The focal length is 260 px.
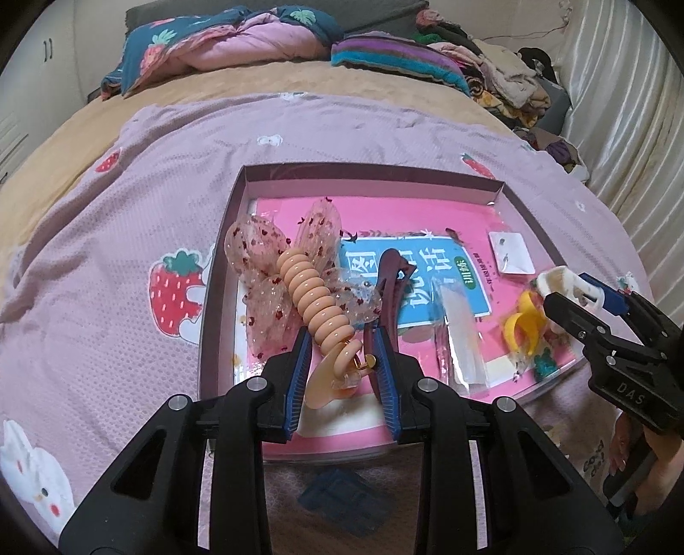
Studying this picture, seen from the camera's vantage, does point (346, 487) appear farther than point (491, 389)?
No

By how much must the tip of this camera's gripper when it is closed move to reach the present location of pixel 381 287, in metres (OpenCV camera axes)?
(0.025, -0.025, 0.033)

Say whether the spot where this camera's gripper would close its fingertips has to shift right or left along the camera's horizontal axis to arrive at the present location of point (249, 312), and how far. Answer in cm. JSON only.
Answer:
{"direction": "left", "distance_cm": 5.5}

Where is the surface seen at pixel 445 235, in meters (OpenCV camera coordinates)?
(0.100, -0.035, 0.237)

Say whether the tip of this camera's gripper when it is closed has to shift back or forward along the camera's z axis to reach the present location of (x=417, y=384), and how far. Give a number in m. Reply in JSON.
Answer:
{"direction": "back", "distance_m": 0.054}

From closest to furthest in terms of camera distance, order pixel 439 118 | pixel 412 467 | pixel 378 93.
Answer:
1. pixel 412 467
2. pixel 439 118
3. pixel 378 93

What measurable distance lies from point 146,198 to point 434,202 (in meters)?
0.310

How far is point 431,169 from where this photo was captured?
251mm

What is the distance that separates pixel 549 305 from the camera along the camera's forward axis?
133 millimetres

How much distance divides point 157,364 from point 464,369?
0.645ft

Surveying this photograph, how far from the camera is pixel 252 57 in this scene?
0.749 m

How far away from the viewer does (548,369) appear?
161mm

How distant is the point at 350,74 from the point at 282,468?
0.982 m

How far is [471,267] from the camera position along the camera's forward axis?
21.5 cm

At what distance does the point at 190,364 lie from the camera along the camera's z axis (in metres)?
0.141

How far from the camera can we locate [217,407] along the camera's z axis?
7.0 centimetres

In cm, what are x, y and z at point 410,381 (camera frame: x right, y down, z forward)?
(2.3, 3.7, 8.1)

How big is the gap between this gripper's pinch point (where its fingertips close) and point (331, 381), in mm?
25

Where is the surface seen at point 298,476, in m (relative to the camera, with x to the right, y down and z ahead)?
(-0.023, 0.111, 0.110)

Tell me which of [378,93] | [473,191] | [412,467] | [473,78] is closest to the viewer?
[412,467]

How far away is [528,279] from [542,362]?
0.262 feet

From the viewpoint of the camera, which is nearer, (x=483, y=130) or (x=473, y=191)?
(x=473, y=191)

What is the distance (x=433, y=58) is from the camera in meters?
0.774

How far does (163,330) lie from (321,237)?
0.427 ft

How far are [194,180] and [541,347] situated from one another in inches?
14.67

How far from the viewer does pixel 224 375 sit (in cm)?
12.9
